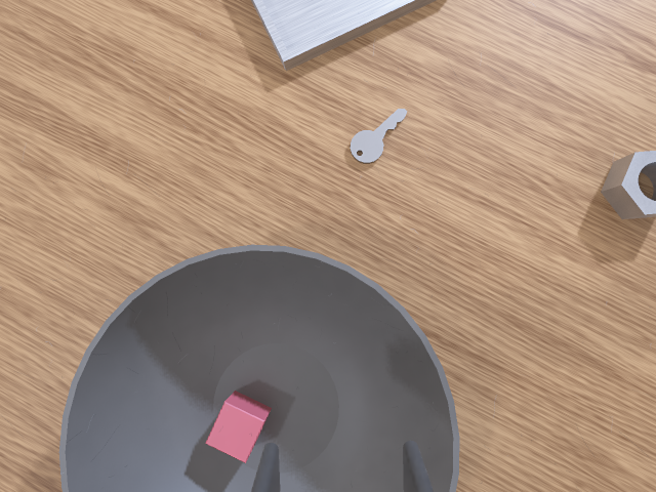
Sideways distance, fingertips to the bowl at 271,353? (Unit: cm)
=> left: 4.3cm
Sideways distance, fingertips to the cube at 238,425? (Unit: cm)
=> left: 5.7cm
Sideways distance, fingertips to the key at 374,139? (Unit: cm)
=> right: 2.4cm
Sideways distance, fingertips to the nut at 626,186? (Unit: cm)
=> right: 17.4cm
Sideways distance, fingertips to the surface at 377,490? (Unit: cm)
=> right: 2.2cm
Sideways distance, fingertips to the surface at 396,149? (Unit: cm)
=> right: 3.8cm
